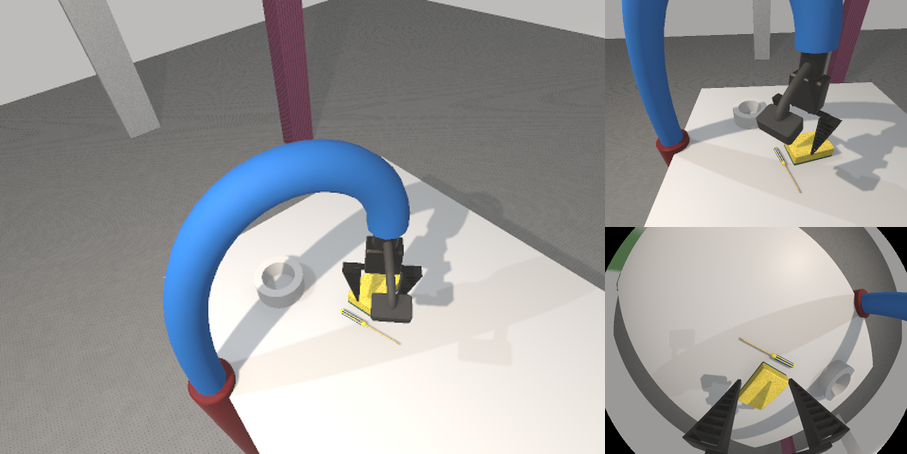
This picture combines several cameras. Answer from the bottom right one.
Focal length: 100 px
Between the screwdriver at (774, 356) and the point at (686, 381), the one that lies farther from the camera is the point at (686, 381).
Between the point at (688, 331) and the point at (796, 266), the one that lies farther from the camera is the point at (688, 331).
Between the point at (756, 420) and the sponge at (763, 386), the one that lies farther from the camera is the point at (756, 420).
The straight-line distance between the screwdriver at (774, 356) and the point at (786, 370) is 5.6 centimeters.
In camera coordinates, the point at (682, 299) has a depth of 19.5 centimeters.
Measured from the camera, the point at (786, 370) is 23.4 centimeters away.
